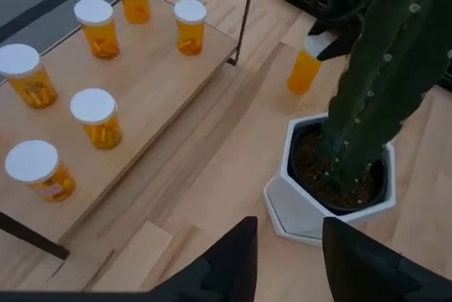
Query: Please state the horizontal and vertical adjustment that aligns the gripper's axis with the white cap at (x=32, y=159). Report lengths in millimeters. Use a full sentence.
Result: Aligning the claw with the white cap at (x=32, y=159) in the gripper's frame takes 237 millimeters to the left and 31 millimeters down.
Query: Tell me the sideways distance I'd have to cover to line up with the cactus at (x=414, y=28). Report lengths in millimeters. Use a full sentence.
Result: The side offset from the fingertips to the cactus at (x=414, y=28) works out to 80 millimeters to the right.
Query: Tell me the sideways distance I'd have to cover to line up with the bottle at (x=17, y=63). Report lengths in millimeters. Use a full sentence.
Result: The side offset from the fingertips to the bottle at (x=17, y=63) works out to 287 millimeters to the left.
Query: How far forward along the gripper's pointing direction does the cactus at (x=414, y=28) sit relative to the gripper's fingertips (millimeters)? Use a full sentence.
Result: Moving straight along its axis, the tool tip reaches the level of the cactus at (x=414, y=28) after 113 millimeters.
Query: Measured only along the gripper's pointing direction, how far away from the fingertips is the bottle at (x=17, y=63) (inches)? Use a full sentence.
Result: The approach-axis offset between the TCP and the bottle at (x=17, y=63) is 10.7 inches.
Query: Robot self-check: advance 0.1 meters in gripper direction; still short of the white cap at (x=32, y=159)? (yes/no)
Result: yes
